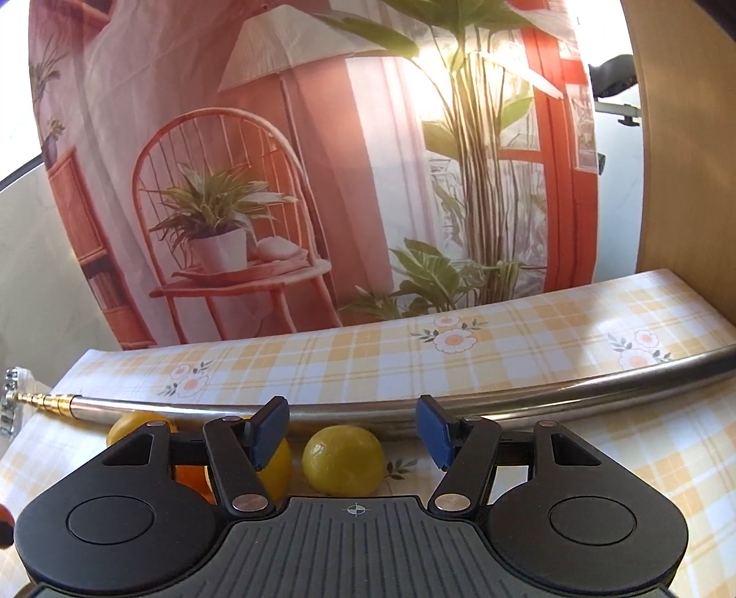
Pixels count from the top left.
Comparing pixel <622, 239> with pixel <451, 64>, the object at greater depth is pixel <622, 239>.
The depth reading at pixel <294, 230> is 602mm.
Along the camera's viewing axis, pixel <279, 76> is 440mm out.
